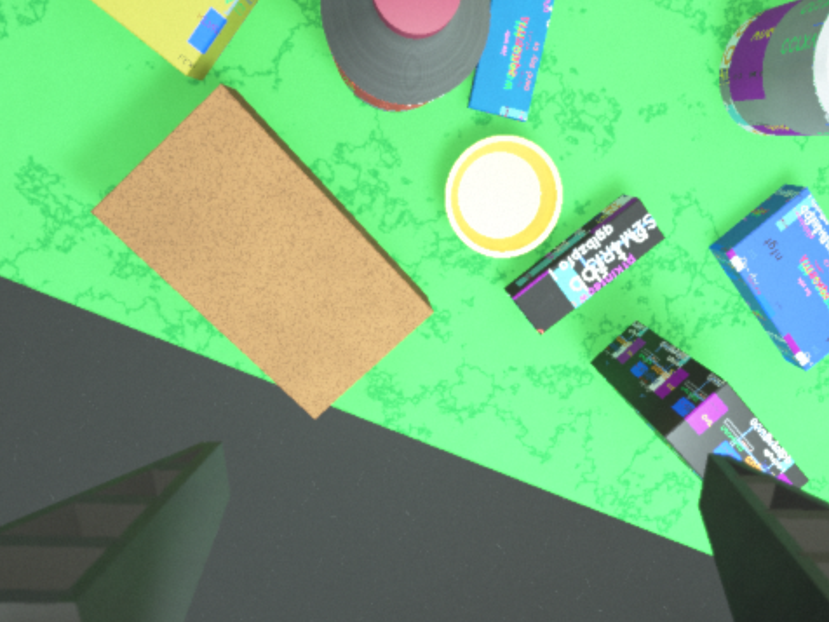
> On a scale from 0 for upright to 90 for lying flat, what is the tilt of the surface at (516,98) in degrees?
around 90°
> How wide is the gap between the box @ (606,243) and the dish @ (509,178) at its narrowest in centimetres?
around 1.4 centimeters
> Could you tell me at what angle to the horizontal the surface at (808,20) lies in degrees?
around 90°
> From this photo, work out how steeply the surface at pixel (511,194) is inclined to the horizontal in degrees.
around 0°
